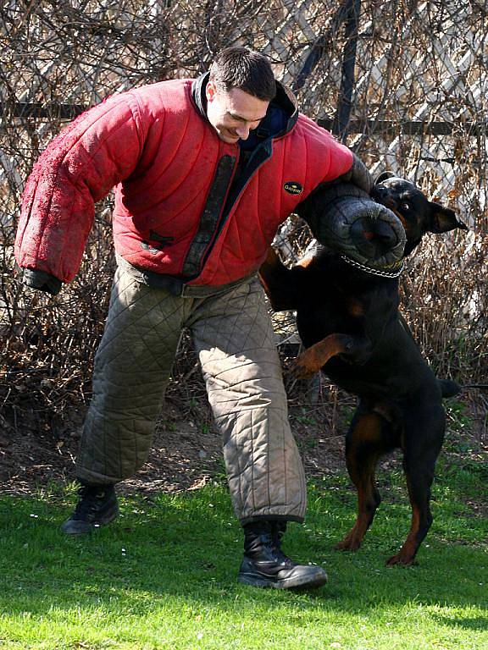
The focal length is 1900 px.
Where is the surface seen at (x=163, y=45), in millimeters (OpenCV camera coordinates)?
(-493, -1708, 11586)

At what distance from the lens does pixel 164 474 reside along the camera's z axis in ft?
40.4

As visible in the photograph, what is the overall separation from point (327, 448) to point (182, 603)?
635 cm

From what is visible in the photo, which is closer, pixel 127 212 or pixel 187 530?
pixel 127 212

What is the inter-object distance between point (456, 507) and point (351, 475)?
8.43ft

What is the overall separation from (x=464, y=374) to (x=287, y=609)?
24.7 ft

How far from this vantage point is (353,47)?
42.3ft

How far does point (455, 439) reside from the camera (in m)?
14.7

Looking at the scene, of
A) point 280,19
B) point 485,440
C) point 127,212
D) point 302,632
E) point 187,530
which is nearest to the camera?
point 302,632

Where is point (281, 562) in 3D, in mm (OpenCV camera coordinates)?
(163, 1030, 8234)

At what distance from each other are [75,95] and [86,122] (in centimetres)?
354

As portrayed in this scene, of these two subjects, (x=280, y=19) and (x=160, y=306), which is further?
(x=280, y=19)

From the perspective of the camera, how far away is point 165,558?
9.17 meters

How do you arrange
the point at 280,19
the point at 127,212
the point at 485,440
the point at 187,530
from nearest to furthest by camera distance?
the point at 127,212 < the point at 187,530 < the point at 280,19 < the point at 485,440

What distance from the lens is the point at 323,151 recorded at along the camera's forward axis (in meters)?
8.59

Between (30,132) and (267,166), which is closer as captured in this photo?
(267,166)

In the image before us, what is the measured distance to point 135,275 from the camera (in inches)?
344

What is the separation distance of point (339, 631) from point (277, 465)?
108cm

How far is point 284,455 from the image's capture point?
8.28 metres

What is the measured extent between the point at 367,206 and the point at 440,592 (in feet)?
6.12

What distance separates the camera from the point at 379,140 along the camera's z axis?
530 inches

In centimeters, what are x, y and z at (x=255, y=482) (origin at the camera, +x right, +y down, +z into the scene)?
(5, 68, 822)

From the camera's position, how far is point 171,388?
13.2 meters
